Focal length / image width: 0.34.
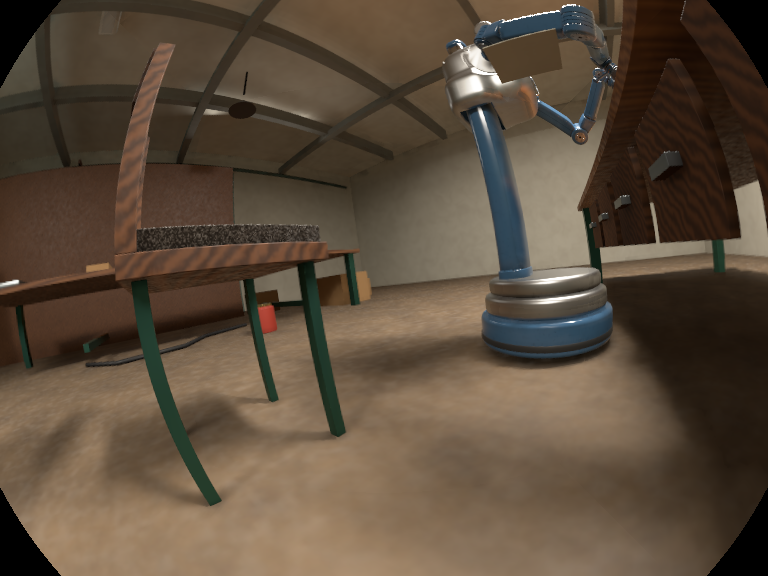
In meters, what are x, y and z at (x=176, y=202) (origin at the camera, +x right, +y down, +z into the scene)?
(-3.675, -1.514, 3.417)

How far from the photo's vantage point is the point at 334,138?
17.809ft

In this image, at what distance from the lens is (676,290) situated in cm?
106.6

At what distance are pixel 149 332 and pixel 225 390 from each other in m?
0.787

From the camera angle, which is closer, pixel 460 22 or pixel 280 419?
pixel 280 419

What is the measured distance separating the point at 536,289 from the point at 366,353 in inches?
33.96

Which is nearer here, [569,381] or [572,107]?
[569,381]

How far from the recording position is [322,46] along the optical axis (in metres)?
2.783

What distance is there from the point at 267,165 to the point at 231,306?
444.1 cm

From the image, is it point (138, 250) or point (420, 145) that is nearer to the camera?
point (138, 250)

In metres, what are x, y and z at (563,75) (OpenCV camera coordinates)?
(3.825, -4.528, 3.269)

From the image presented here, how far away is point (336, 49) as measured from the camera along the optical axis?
114.73 inches

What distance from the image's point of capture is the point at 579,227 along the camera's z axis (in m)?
4.821

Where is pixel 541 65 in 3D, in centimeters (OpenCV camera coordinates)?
(38.5, -54.3, 38.6)

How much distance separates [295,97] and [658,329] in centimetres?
594.9

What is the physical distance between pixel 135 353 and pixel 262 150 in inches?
234.40

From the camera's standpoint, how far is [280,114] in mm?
4160

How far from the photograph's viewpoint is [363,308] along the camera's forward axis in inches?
127.15

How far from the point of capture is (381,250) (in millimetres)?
8553

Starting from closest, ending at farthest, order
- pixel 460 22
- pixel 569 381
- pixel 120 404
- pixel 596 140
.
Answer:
pixel 569 381 < pixel 120 404 < pixel 460 22 < pixel 596 140

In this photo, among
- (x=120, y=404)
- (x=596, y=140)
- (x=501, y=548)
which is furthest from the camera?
(x=596, y=140)

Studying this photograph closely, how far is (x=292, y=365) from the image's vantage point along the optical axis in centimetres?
122.6

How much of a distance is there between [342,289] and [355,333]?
216.6 centimetres
